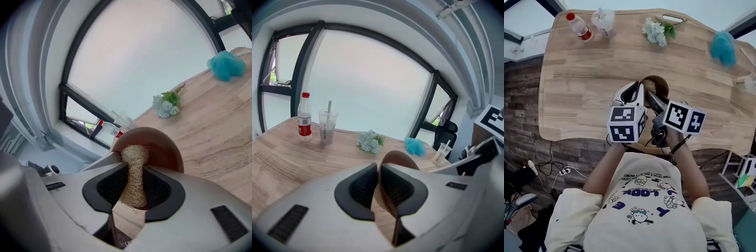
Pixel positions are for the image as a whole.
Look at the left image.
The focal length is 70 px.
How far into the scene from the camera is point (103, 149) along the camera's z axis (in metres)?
1.702

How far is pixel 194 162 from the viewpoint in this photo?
136 mm

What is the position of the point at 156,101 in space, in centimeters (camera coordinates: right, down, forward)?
(13.2, -10.7, 30.0)

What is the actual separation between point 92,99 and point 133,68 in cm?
68.9

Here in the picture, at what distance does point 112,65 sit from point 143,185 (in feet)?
2.997

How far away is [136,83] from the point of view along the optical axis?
731 mm

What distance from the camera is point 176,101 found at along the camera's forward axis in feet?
0.913

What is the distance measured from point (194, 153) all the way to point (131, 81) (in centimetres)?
81.7

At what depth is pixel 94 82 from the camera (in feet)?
2.649

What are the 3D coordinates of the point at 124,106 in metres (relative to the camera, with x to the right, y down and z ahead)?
(-0.026, -0.265, 0.968)

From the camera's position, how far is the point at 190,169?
13.4 cm

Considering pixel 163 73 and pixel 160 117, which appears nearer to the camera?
pixel 160 117

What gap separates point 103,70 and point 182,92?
0.796 meters

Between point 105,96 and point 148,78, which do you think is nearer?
point 148,78

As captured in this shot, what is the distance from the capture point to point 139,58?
54.5cm

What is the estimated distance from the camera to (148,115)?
469mm

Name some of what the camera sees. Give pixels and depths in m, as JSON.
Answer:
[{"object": "straw-coloured loofah scrubber", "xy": [135, 173], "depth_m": 0.095}]
